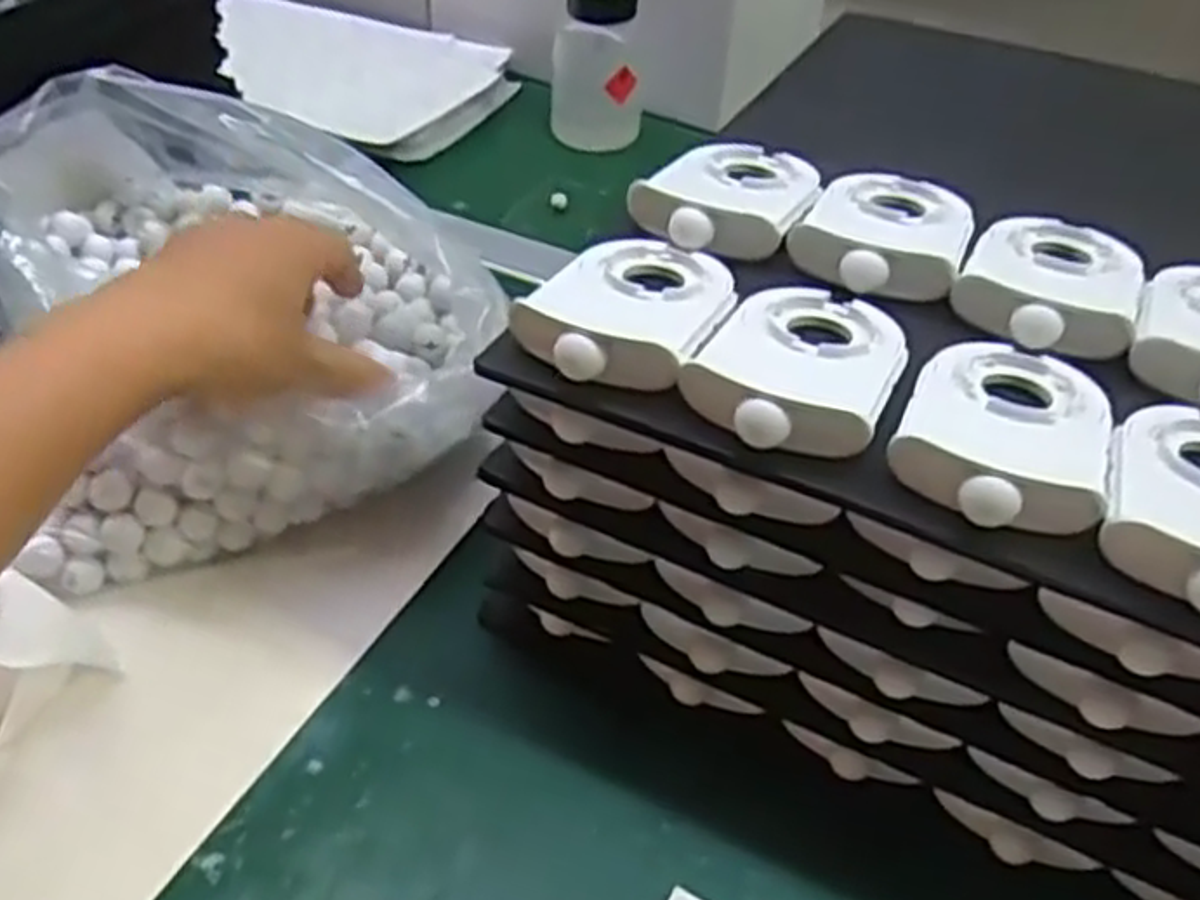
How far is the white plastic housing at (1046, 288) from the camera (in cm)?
38.5
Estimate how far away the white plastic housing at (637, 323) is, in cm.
36.8
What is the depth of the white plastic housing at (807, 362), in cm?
34.7
